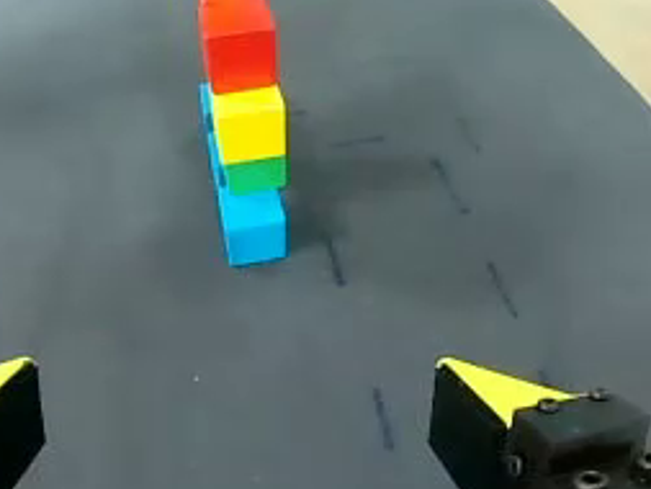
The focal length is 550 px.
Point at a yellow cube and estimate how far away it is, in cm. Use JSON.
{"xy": [248, 117], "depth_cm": 23.4}
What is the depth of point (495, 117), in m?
0.35
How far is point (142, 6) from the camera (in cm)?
49.3
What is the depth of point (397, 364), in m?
0.24
